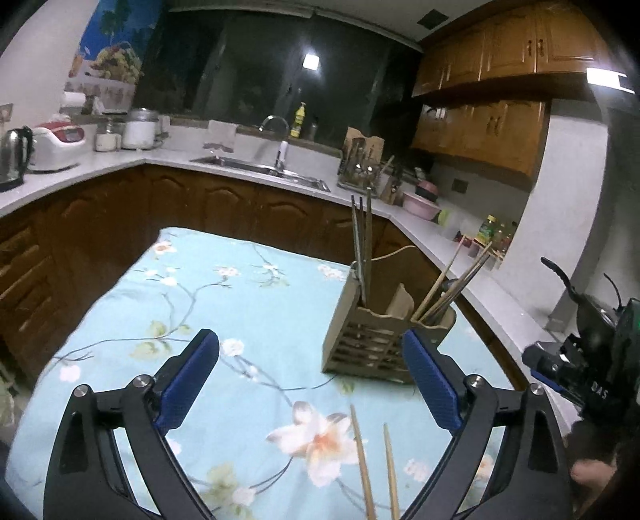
Is it point (154, 157) or point (156, 393) that's closer to the camera? Tell me briefly.
Answer:
Going with point (156, 393).
Where in the image do you see a floral blue tablecloth, and how far from the camera (in millimetres)?
Answer:
(248, 304), 404 mm
